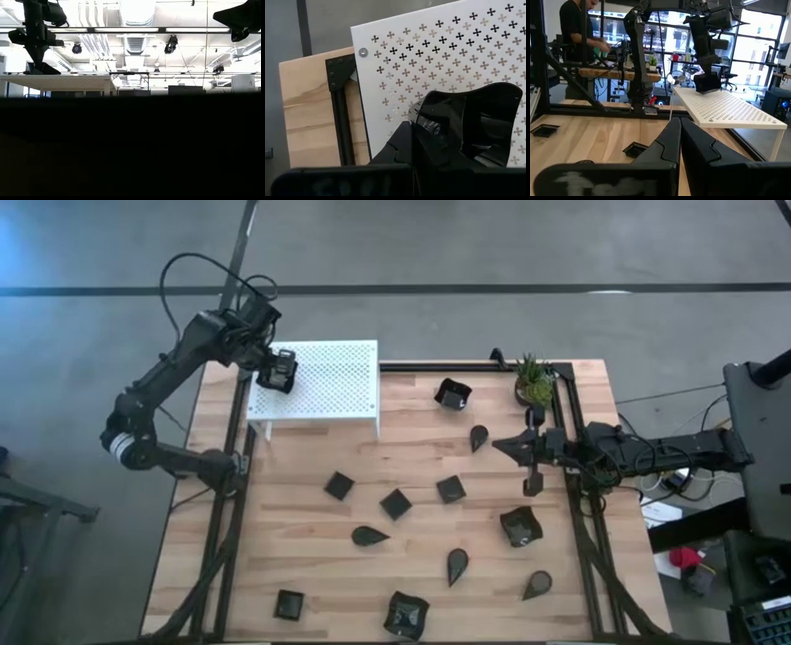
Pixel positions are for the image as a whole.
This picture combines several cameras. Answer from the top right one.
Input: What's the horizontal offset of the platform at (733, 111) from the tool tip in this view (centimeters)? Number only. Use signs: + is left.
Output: -17.1
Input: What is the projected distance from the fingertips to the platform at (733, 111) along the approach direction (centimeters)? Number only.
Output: 34.8
